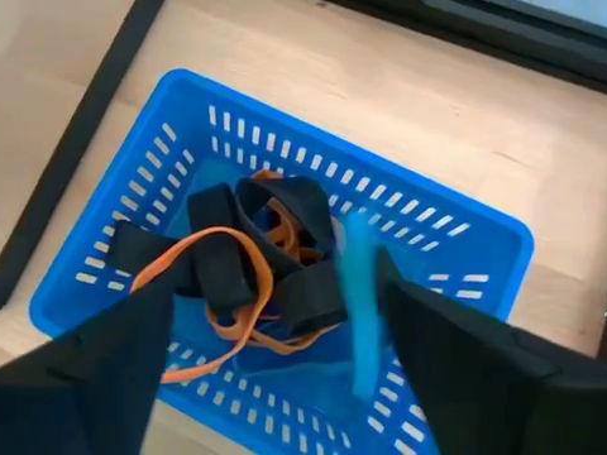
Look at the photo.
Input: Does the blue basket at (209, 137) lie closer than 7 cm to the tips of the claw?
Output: nope
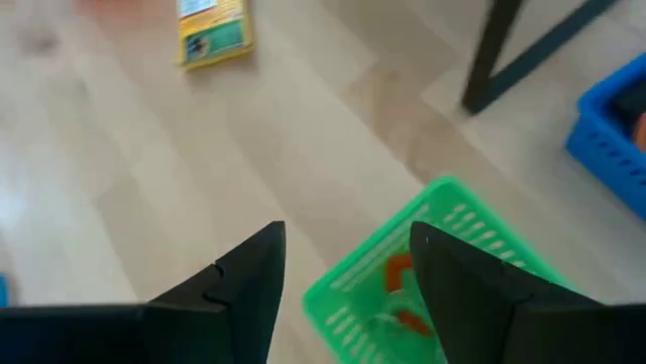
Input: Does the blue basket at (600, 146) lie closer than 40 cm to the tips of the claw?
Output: yep
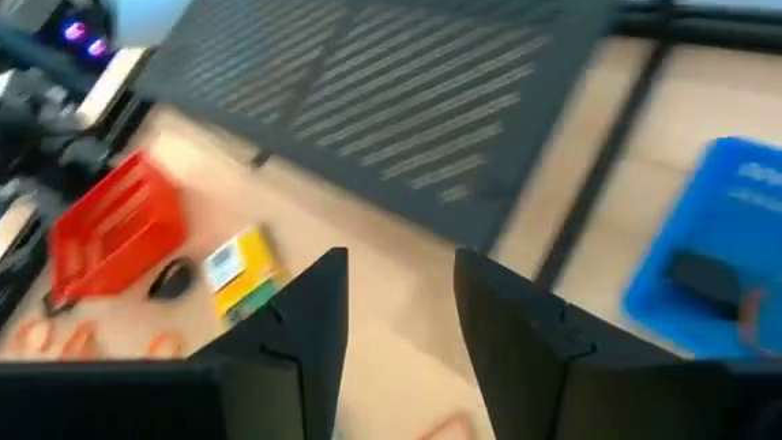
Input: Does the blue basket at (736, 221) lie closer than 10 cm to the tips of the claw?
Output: nope
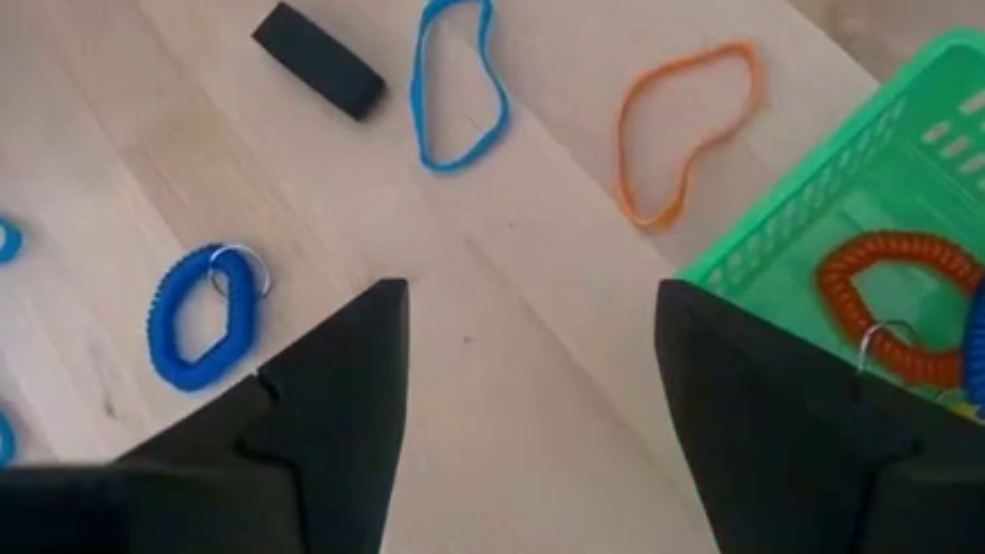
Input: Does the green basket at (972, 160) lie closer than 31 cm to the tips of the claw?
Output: yep
